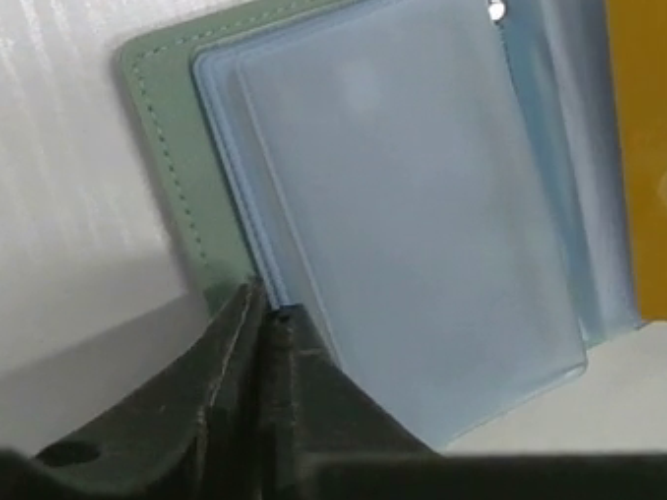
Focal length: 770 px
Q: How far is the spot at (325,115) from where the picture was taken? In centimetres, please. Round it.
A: Depth: 15 cm.
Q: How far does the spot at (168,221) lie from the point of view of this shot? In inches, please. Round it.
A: The camera is 6 in from the spot at (168,221).
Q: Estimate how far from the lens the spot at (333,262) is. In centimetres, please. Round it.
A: It's about 16 cm away.
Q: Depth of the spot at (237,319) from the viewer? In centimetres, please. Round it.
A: Maybe 13 cm.
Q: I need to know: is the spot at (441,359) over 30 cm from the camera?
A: no
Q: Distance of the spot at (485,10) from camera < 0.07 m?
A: no
